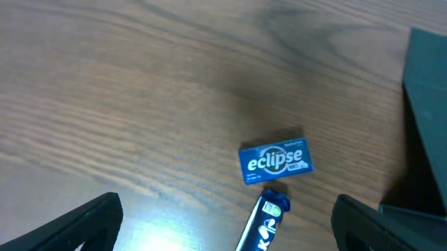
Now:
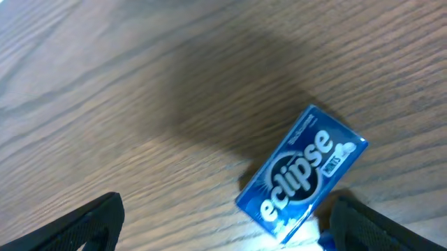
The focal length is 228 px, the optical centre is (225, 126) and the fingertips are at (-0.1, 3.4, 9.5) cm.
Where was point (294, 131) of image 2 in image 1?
[290, 141]
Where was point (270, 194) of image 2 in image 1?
[259, 159]
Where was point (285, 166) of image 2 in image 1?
[275, 152]
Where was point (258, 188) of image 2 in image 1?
[255, 152]
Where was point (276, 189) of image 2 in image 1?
[263, 158]
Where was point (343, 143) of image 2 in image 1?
[304, 161]
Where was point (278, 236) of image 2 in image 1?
[247, 178]
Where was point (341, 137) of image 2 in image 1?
[306, 158]
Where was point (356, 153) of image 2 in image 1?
[306, 169]
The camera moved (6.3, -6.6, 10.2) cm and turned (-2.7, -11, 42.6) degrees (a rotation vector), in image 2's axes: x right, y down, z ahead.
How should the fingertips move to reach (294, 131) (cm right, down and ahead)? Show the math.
In image 1: (290, 141)
Lens distortion: small
Corrected for the turn = (290, 141) rotated by (2.7, 11, -42.6) degrees = (325, 64)
Disparity in y = 64 - 131 = -67 px
Pixels from centre = 64 - 126 = -62 px
Depth = (focal length · move down - pixels from centre · move ahead) / disparity = (228 · (-6.6) - (-62) · 10.2) / (-67) = (-1504.8 - (-632.4)) / (-67) = -872.4 / (-67) = 13.0 cm
Right of the camera = (x - centre x) · depth / focal length = (294 - 225) · 13.0 / 228 = 3.9 cm
Down from the camera = (y - centre y) · depth / focal length = (131 - 126) · 13.0 / 228 = 0.3 cm
Offset = (right, down, depth) - fingertips = (3.9, 0.3, 13.0) - (-0.1, 3.4, 9.5) = (4.0, -3.1, 3.5) cm
Between the fingers? no
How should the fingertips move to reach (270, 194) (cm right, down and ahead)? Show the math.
In image 1: (259, 159)
Lens distortion: small
Corrected for the turn = (259, 159) rotated by (2.7, 11, -42.6) degrees = (312, 101)
Disparity in y = 101 - 194 = -93 px
Pixels from centre = 101 - 126 = -25 px
Depth = (focal length · move down - pixels from centre · move ahead) / disparity = (228 · (-6.6) - (-25) · 10.2) / (-93) = (-1504.8 - (-255)) / (-93) = -1249.8 / (-93) = 13.4 cm
Right of the camera = (x - centre x) · depth / focal length = (270 - 225) · 13.4 / 228 = 2.6 cm
Down from the camera = (y - centre y) · depth / focal length = (194 - 126) · 13.4 / 228 = 4.0 cm
Offset = (right, down, depth) - fingertips = (2.6, 4.0, 13.4) - (-0.1, 3.4, 9.5) = (2.7, 0.6, 3.9) cm
Between the fingers? no
